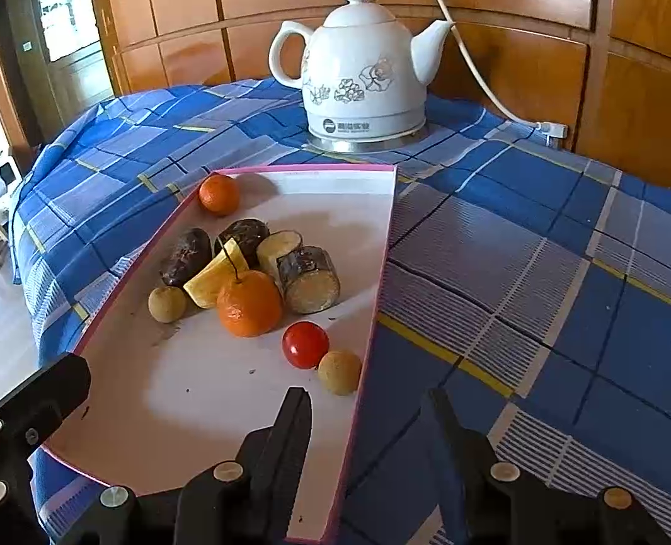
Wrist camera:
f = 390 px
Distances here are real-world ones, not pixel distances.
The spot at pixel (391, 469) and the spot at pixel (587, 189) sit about 352 mm from each other.
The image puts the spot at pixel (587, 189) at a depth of 344 mm.
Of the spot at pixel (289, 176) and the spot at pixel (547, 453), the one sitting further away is the spot at pixel (289, 176).
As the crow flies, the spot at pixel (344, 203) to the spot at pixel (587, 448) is 271 mm.
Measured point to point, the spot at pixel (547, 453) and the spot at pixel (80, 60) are 4700 mm apart.
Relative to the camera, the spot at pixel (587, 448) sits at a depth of 160 mm.
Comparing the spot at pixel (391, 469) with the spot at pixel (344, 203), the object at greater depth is the spot at pixel (344, 203).
